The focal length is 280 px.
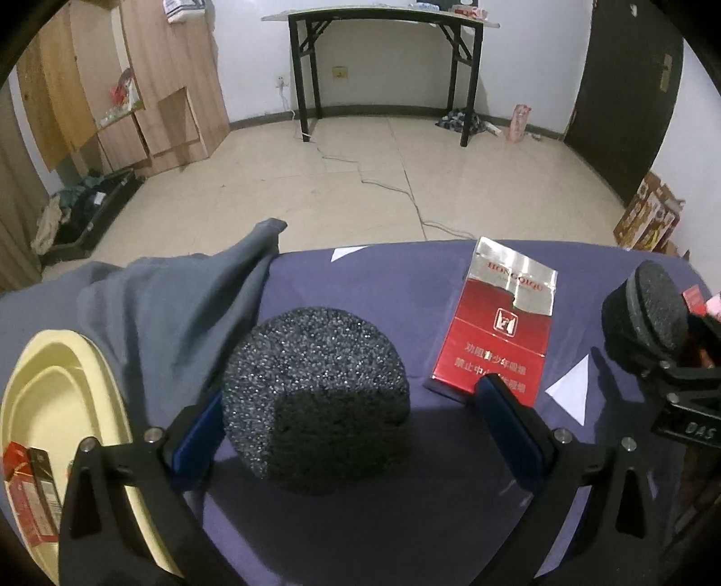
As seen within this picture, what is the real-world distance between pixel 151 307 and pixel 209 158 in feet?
5.689

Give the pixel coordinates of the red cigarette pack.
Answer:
[492,336]

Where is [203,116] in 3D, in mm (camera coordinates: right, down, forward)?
(-949, -1109, 1176)

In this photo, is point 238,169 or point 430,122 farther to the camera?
point 430,122

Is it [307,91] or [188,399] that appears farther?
[307,91]

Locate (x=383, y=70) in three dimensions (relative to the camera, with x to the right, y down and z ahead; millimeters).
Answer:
(149, -1603, 1411)

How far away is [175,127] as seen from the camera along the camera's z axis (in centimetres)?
107.1

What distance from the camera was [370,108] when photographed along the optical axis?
1.667 metres

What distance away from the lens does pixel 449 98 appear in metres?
1.556

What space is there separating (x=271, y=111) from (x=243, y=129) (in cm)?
25.5

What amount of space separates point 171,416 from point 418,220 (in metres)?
1.089

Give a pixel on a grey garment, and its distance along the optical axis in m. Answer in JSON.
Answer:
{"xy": [181, 306], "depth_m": 0.152}

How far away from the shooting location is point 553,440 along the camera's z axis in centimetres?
6.4

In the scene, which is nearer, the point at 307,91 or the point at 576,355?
the point at 576,355

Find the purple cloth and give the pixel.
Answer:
(361, 279)

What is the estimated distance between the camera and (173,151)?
1.201m

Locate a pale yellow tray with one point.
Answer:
(59,396)

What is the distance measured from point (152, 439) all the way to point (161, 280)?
14.5cm

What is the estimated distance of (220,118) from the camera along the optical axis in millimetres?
1391

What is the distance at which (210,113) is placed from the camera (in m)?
1.247

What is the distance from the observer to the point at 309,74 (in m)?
1.380
